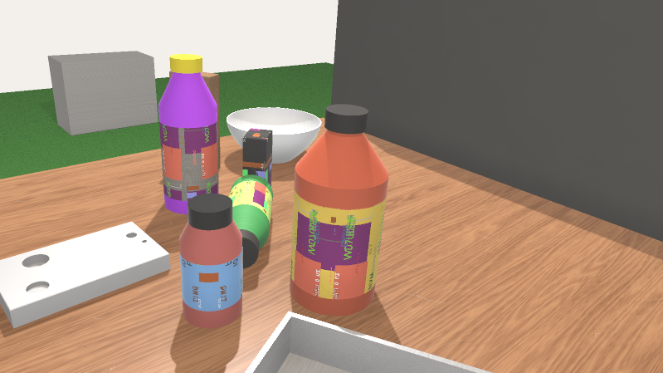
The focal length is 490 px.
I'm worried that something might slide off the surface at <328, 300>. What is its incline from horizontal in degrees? 89°.
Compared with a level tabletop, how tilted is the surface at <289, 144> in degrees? 65°.
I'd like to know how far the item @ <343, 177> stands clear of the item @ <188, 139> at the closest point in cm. 14.2 cm.
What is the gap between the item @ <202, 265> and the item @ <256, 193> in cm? 2.2 cm.
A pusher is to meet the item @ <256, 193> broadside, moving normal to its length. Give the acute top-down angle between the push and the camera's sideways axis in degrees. 5°.
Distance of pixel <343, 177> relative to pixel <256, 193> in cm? 15.1 cm.
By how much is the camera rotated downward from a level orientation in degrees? 24°.
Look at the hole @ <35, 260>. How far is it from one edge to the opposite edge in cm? 1.9 cm.
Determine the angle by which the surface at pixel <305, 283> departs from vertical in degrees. 0°.
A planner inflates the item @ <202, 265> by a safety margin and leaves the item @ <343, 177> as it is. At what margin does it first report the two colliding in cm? 4.0 cm.
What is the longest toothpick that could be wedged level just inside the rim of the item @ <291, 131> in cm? 12.3 cm.
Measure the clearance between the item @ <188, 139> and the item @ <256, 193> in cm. 2.0 cm.
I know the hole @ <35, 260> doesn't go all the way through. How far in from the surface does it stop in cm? 0.8 cm.
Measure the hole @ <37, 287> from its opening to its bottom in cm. 0.4 cm.
